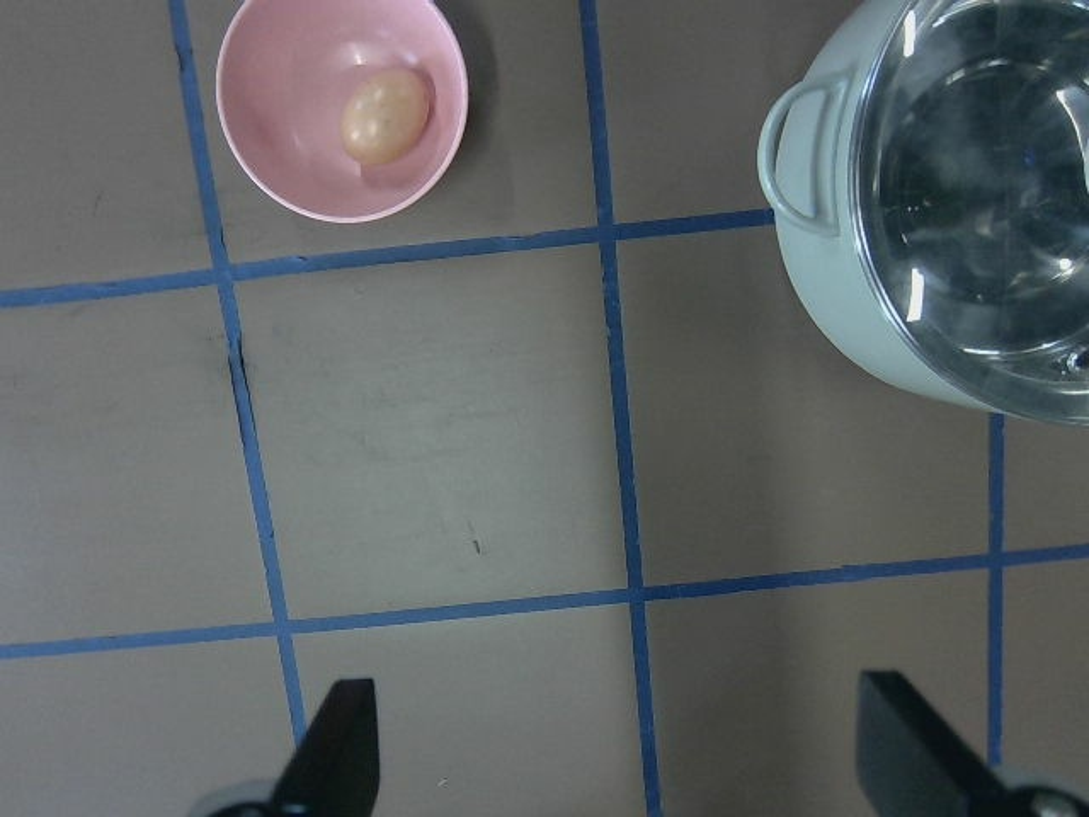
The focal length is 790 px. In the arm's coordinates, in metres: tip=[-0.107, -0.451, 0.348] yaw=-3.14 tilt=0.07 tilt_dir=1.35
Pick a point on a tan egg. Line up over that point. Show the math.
Tan egg: at (387, 116)
Where the gripper would land: (576, 409)
Offset right in the image ≈ -0.105 m
Offset up in the image ≈ 0.172 m
Image right, in the arm's axes = (cos(yaw), sin(yaw)) = (cos(-3.14), sin(-3.14)) = (-1.000, -0.002)
Image up, in the arm's axes = (-sin(yaw), cos(yaw)) = (0.002, -1.000)
Move = offset right × image right + offset up × image up = -0.105 × (-1.000, -0.002) + 0.172 × (0.002, -1.000) = (0.105, -0.172) m
Goal = tip + move = (-0.107, -0.451) + (0.105, -0.172) = (-0.002, -0.623) m
Length of the move = √(0.105² + (-0.172)²) = 0.202 m
Lined up already (within 0.02 m)? 0.202 ≥ 0.02, so no
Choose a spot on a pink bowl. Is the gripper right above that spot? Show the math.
Pink bowl: at (281, 154)
Where the gripper would land: (576, 409)
Offset right in the image ≈ -0.168 m
Offset up in the image ≈ 0.154 m
Image right, in the arm's axes = (cos(yaw), sin(yaw)) = (cos(-3.14), sin(-3.14)) = (-1.000, -0.002)
Image up, in the arm's axes = (-sin(yaw), cos(yaw)) = (0.002, -1.000)
Move = offset right × image right + offset up × image up = -0.168 × (-1.000, -0.002) + 0.154 × (0.002, -1.000) = (0.168, -0.154) m
Goal = tip + move = (-0.107, -0.451) + (0.168, -0.154) = (0.061, -0.605) m
Length of the move = √(0.168² + (-0.154)²) = 0.228 m
Lined up (within 0.02 m)? 0.228 ≥ 0.02, so no
